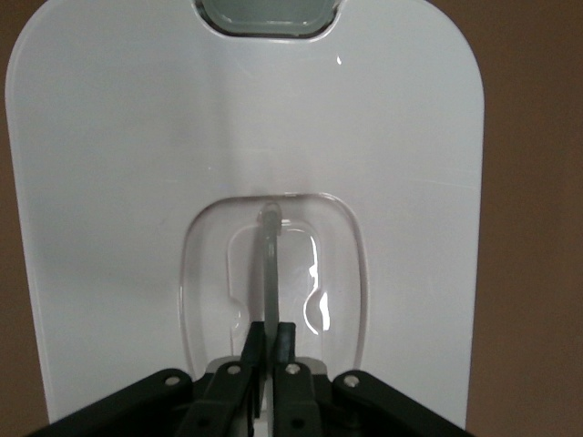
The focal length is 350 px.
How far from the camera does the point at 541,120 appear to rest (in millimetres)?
362

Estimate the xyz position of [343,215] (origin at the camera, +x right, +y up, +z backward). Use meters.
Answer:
(0.026, 0.004, -0.183)

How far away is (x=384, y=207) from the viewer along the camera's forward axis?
0.18m

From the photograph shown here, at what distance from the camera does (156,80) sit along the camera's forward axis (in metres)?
0.16

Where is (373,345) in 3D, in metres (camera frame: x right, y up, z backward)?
(0.045, -0.070, -0.199)

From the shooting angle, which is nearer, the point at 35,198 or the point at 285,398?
the point at 285,398

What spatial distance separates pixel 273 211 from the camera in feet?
0.58

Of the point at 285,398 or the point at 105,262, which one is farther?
the point at 105,262

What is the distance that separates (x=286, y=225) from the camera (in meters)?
0.18

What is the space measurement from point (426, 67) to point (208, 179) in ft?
0.40

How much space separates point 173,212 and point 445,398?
0.19 m

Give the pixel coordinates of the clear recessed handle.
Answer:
(271, 264)

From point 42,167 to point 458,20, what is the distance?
36.3cm

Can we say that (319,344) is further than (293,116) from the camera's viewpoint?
Yes

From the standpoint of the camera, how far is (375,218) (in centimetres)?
18.6

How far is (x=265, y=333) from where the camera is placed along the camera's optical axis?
0.503 feet

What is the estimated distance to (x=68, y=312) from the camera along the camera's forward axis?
17.0 centimetres

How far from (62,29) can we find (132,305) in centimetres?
12.7
